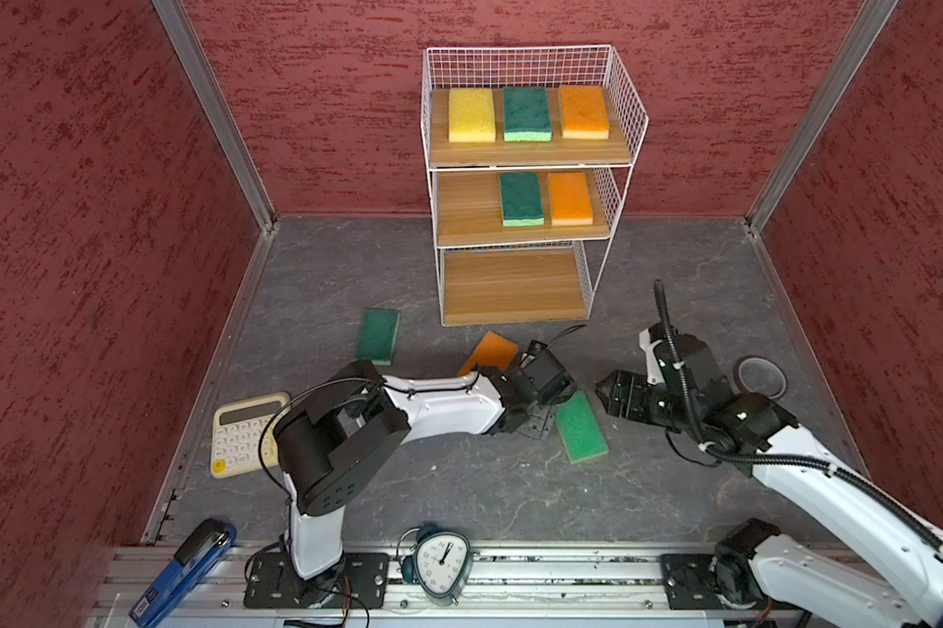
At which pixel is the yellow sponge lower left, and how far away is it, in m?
(471, 110), 0.779 m
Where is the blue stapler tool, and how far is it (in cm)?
(210, 539), 76.7 cm
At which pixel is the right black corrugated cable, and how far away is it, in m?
(929, 540), 0.440 m
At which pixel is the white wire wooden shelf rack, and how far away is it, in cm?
(533, 151), 75.1 cm
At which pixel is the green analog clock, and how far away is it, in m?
(438, 561), 0.741 m
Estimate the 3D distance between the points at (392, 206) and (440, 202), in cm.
35.2
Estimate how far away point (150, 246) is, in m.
0.853
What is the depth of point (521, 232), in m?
0.867
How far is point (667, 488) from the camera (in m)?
0.851
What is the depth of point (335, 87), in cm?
100.9
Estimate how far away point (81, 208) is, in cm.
70.6
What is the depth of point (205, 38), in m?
0.937
